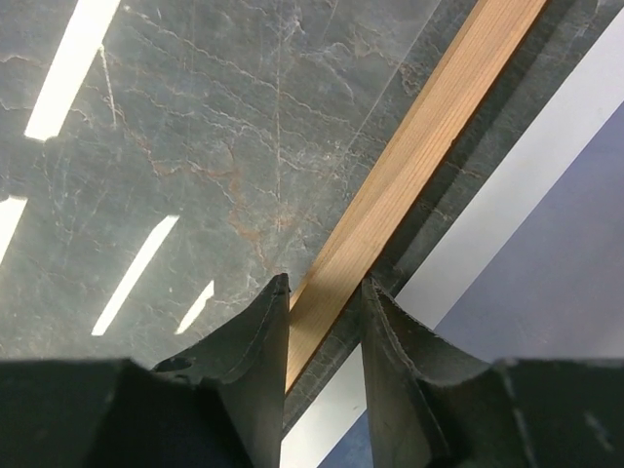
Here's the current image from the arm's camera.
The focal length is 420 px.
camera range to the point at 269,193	6.6 inches
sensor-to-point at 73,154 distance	7.7 inches
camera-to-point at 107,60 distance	7.4 inches
